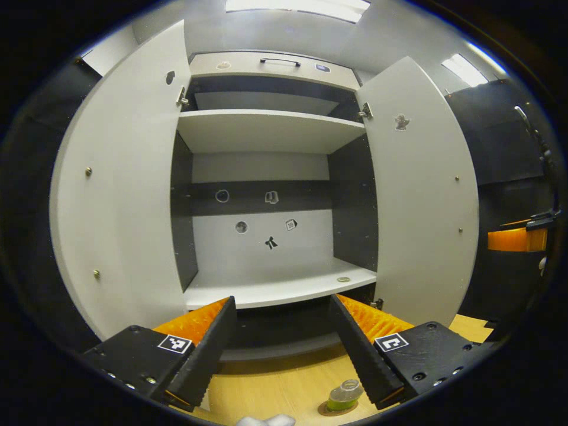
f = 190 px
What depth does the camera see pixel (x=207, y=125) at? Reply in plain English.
Pixel (x=207, y=125) sits 37.0 centimetres from the camera.

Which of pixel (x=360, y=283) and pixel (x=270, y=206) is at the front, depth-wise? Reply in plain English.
The nearer to the camera, of pixel (x=360, y=283) and pixel (x=270, y=206), is pixel (x=360, y=283).

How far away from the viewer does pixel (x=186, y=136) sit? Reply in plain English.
Pixel (x=186, y=136) lies at roughly 40.5 centimetres from the camera.

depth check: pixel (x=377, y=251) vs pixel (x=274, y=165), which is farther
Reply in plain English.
Between pixel (x=377, y=251) and pixel (x=274, y=165), the more distant from the lens is pixel (x=274, y=165).

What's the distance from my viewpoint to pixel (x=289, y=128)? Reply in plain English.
Pixel (x=289, y=128) has a depth from the camera of 43.8 centimetres.

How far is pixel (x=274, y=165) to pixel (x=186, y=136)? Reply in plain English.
The actual distance between pixel (x=274, y=165) and pixel (x=186, y=136) is close to 31.2 centimetres.

